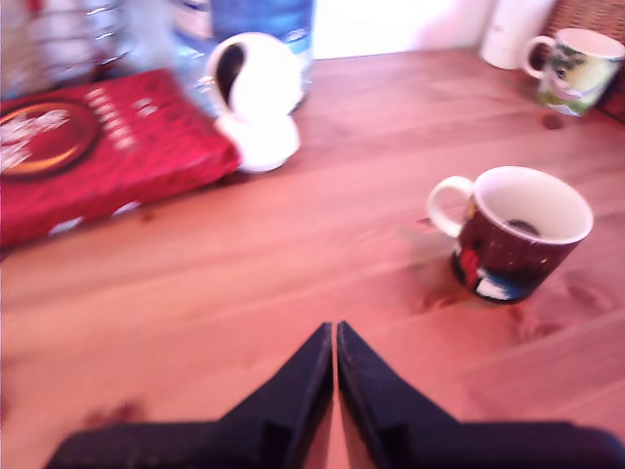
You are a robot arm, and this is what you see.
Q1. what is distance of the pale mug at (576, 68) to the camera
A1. Its depth is about 527 mm.

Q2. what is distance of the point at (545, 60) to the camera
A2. Its depth is about 609 mm.

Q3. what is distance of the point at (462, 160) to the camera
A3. Its depth is about 478 mm.

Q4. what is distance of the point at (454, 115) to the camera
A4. Its depth is about 542 mm.

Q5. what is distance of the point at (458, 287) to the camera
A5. Its depth is about 354 mm.

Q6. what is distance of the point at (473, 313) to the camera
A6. Its depth is about 338 mm.

